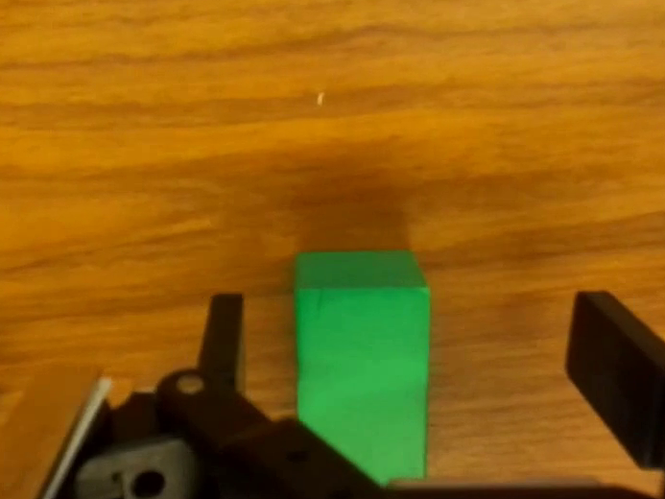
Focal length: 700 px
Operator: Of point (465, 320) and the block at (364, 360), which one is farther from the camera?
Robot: Point (465, 320) is farther.
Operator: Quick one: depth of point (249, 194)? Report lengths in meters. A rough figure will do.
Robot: Depth: 0.18 meters.
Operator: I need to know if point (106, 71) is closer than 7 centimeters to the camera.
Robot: No.
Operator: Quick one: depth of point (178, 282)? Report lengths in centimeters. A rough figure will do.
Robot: Approximately 19 centimeters.
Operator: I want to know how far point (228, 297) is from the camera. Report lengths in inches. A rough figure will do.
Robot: The camera is 6 inches from point (228, 297).
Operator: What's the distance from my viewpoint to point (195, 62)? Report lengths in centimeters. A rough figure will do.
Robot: 17 centimeters from the camera.
